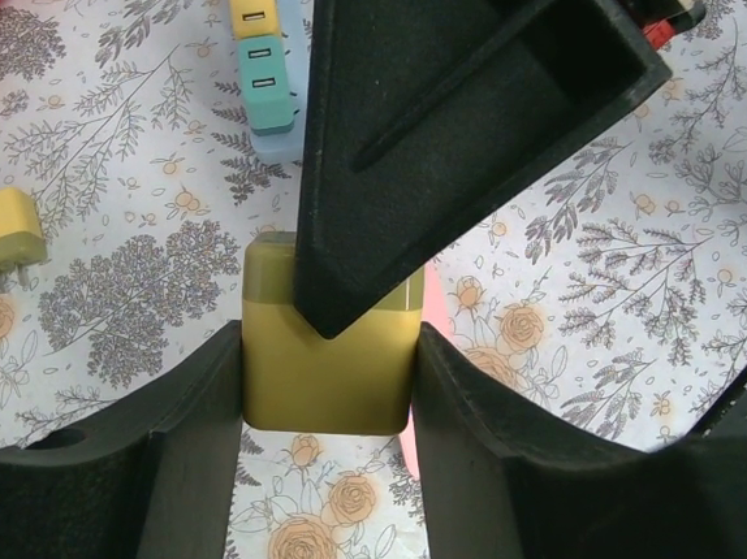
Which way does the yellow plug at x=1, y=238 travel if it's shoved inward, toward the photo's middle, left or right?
right
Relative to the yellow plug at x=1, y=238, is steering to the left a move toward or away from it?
toward
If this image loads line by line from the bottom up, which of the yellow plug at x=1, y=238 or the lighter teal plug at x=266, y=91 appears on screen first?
the yellow plug
